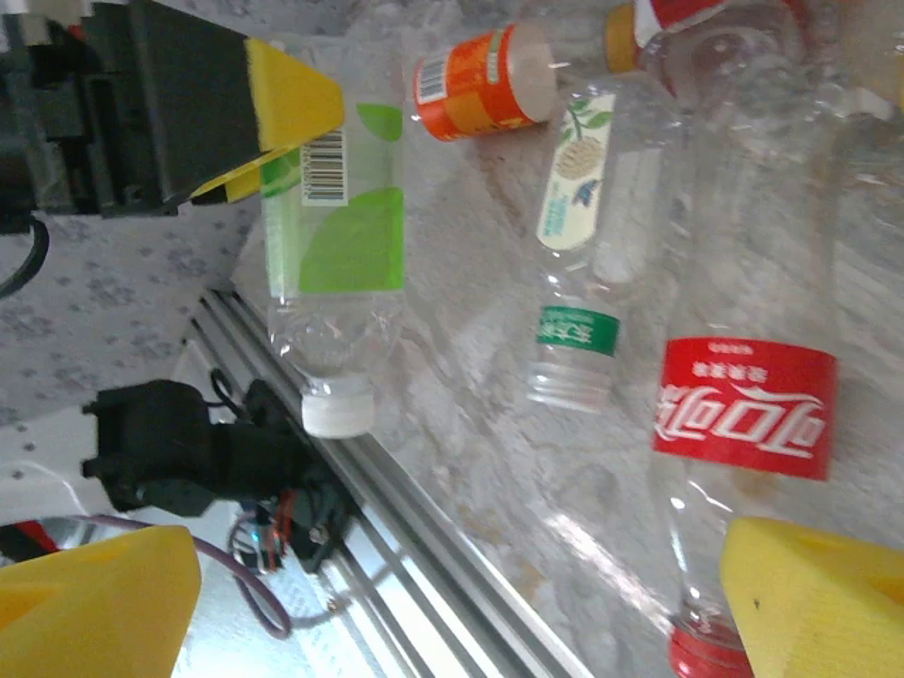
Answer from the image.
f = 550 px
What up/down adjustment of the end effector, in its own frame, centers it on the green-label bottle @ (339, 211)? The up/down move of the end effector in its own frame that lines it up with the green-label bottle @ (339, 211) is 2.6 centimeters up.
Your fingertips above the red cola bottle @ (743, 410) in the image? No.
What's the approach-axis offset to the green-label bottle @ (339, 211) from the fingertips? The approach depth from the fingertips to the green-label bottle @ (339, 211) is about 14.3 centimeters.
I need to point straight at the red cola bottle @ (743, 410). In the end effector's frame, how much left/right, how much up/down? To center the red cola bottle @ (743, 410) on the tool axis, the gripper moves 10.0 centimeters right and 3.2 centimeters down.
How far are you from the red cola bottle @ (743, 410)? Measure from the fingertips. Measured from the fingertips, the red cola bottle @ (743, 410) is 13.9 centimeters away.
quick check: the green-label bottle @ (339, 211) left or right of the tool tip Measured against the claw, the green-label bottle @ (339, 211) lies left.
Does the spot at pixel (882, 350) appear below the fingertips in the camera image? No.
